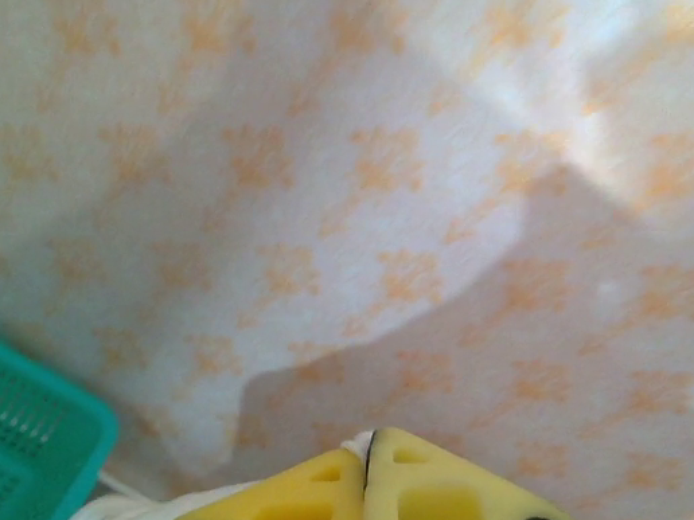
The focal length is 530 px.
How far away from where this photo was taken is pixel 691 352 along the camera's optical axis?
0.388 meters

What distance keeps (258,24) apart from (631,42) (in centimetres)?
22.2

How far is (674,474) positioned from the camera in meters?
0.450

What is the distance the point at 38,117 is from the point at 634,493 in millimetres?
588

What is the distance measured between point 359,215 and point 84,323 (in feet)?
0.939

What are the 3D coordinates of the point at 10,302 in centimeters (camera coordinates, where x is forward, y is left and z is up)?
(49.2, 31.2, -4.0)

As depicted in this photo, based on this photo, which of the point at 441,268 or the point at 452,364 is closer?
the point at 441,268

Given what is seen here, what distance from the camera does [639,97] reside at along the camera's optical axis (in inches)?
12.27

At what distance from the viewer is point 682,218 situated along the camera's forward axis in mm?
341

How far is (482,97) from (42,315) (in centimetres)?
43.0

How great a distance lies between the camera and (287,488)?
0.073 m

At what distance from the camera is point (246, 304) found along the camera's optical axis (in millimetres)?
444

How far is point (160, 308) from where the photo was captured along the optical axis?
463 mm

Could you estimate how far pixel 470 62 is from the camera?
320 mm

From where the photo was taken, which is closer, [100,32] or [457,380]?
[100,32]

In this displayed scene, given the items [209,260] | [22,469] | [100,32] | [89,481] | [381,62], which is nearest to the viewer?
[381,62]

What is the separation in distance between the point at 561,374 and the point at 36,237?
17.69 inches

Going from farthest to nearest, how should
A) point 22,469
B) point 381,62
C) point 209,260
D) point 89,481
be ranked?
point 22,469
point 89,481
point 209,260
point 381,62

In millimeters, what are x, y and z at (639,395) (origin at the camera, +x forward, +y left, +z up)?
(416, -235, -109)

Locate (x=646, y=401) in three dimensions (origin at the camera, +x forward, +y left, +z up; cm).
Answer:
(41.8, -24.2, -11.4)

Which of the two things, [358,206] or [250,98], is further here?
[358,206]

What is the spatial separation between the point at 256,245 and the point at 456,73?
19.4 centimetres

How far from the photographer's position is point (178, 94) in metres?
0.365
